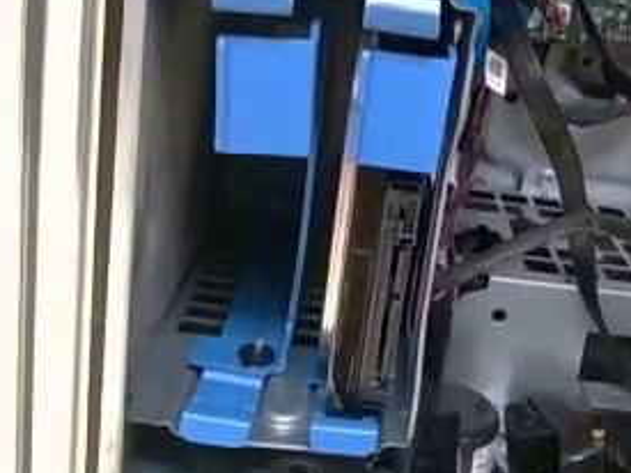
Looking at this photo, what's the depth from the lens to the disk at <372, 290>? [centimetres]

22.2 cm.

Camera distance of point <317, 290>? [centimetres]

26.9 cm.

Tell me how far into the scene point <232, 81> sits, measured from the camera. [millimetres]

200 mm.

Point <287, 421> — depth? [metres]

0.238 m.

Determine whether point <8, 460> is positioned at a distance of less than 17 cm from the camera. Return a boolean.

False

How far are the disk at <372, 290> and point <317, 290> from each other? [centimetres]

4.9 cm.

